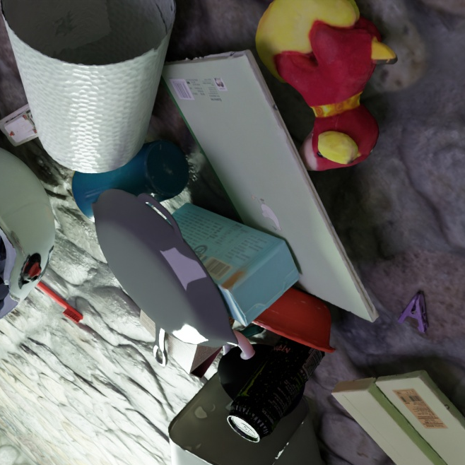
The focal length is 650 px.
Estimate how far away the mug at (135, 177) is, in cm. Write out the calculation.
Edge pixels: (74, 199), (187, 161)
True size ≈ 12.7 cm
Apparent size = √((187 - 74)² + (199 - 161)²) = 119 px
Depth = focal length × true size / apparent size = 650 × 12.7 / 119 = 69.4 cm
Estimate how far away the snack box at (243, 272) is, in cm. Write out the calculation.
Edge pixels: (185, 203), (256, 318)
True size ≈ 13.6 cm
Apparent size = √((256 - 185)² + (318 - 203)²) = 135 px
Depth = focal length × true size / apparent size = 650 × 13.6 / 135 = 65.5 cm
